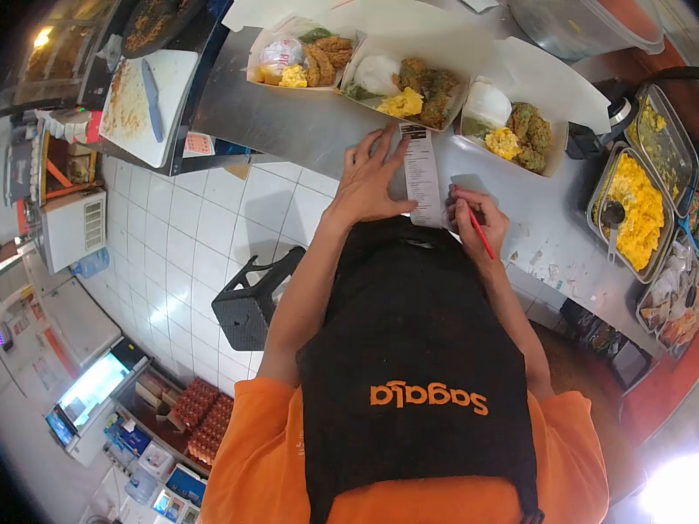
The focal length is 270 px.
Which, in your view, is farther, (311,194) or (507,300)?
(311,194)

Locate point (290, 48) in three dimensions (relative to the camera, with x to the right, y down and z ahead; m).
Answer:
(-0.109, -0.362, 0.341)

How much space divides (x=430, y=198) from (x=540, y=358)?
0.335 metres

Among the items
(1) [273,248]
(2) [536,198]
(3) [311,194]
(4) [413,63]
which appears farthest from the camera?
(1) [273,248]

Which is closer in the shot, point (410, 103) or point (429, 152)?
point (410, 103)

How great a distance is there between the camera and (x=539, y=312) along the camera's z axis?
129.9 cm

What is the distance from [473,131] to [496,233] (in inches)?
7.24

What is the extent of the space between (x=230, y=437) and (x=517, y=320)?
1.403 feet

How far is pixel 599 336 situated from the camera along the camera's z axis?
915mm

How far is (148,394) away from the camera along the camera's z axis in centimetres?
201.2

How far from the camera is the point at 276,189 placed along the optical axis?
1.370m

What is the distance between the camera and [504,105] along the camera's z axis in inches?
12.70

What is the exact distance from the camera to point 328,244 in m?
0.393

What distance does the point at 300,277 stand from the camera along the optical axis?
15.03 inches

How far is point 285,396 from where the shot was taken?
26.2 centimetres

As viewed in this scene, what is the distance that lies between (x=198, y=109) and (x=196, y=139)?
377 millimetres

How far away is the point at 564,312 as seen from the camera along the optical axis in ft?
3.951

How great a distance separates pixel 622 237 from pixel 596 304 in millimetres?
191

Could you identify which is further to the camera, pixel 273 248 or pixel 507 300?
pixel 273 248

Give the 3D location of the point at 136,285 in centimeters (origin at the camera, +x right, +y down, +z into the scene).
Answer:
(-202.8, 21.3, 193.3)

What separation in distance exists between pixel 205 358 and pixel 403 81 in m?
2.489

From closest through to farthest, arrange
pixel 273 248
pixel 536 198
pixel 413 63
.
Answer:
pixel 413 63 → pixel 536 198 → pixel 273 248

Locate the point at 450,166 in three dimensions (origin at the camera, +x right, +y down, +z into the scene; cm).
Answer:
(17.4, -16.9, 42.5)
